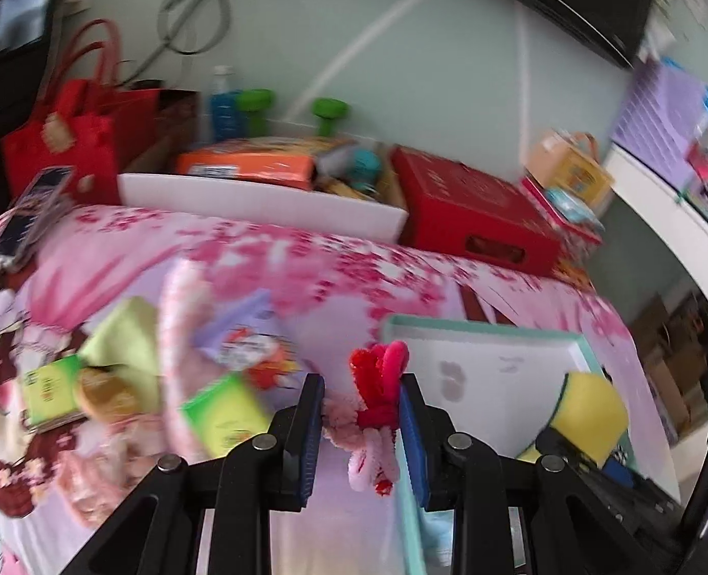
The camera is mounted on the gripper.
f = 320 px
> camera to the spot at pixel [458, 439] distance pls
Approximately 7.5 cm
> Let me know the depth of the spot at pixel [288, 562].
Approximately 13.9 cm
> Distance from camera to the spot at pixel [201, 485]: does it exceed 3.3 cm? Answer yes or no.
Yes
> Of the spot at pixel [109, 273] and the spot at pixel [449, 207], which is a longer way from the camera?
The spot at pixel [449, 207]
